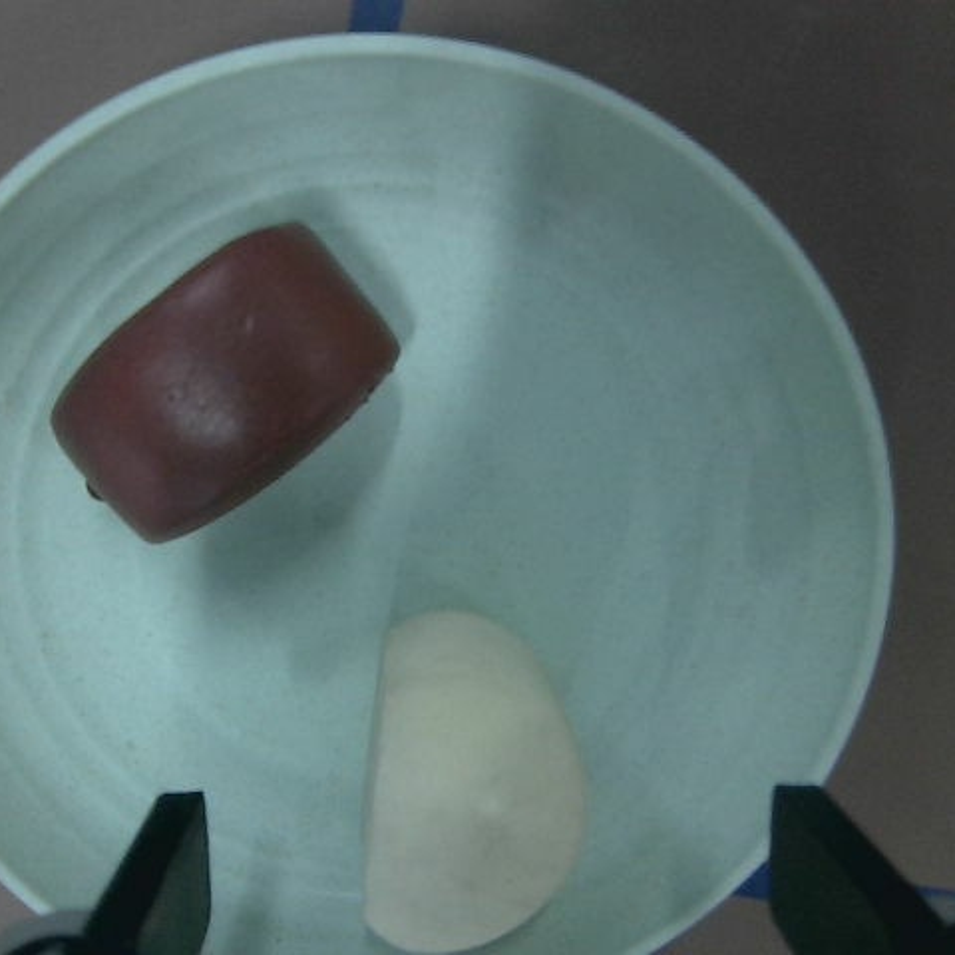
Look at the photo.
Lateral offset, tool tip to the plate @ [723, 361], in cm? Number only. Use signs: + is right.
5.0
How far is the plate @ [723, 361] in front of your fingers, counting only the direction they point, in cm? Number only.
3.6
